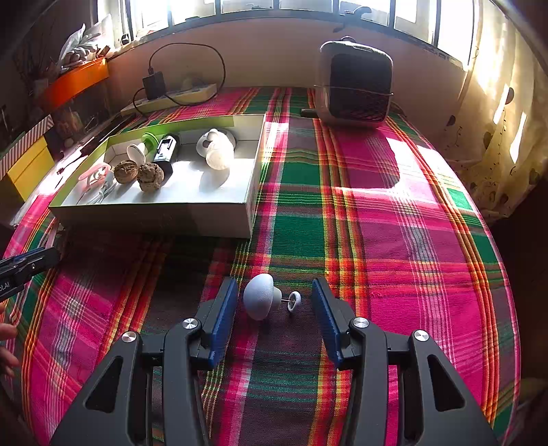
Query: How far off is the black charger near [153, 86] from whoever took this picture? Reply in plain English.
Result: From the lens, the black charger near [153, 86] is about 35.5 cm away.
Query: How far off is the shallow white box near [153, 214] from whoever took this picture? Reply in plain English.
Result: From the lens, the shallow white box near [153, 214] is about 13.4 cm away.
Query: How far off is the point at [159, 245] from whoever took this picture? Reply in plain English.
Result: From the lens, the point at [159, 245] is about 14.8 cm away.
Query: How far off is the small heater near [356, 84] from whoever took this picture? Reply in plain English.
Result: From the lens, the small heater near [356, 84] is about 21.8 cm away.
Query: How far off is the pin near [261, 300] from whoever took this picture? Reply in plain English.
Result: From the lens, the pin near [261, 300] is about 10.1 cm away.
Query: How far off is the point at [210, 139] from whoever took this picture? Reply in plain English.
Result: From the lens, the point at [210, 139] is about 20.6 cm away.
